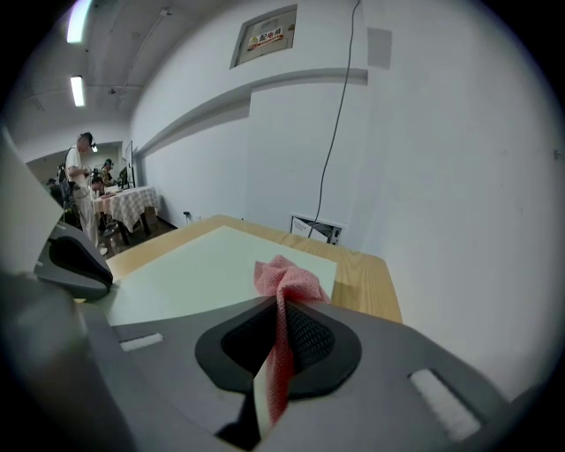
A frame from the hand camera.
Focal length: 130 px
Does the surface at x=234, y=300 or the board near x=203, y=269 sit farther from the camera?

The board near x=203, y=269.

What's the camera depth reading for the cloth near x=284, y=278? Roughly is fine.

Around 12cm.

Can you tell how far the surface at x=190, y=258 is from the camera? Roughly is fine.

Around 18cm.

